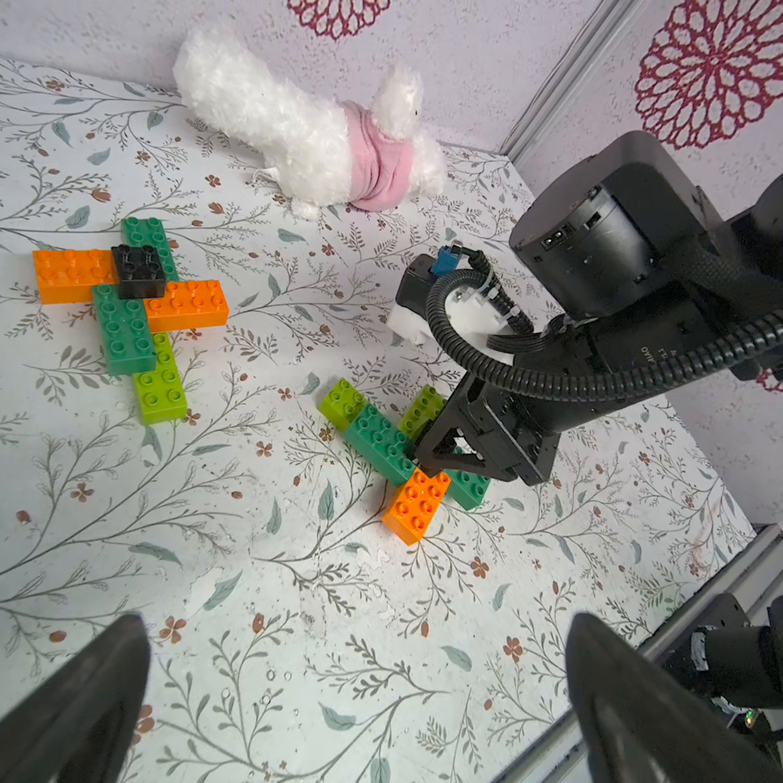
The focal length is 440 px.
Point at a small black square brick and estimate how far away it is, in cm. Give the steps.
Location: (138, 272)
Edge pixels: (135, 246), (144, 298)
Size in the image = sqrt((144 - 135)^2 + (298 - 246)^2) = 53 px
Real size: about 3.8 cm
Distance = focal length * real size / size in the image = 440 * 3.8 / 53 = 31.5 cm
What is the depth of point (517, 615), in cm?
38.0
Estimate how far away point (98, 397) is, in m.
0.32
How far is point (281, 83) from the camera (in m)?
0.41
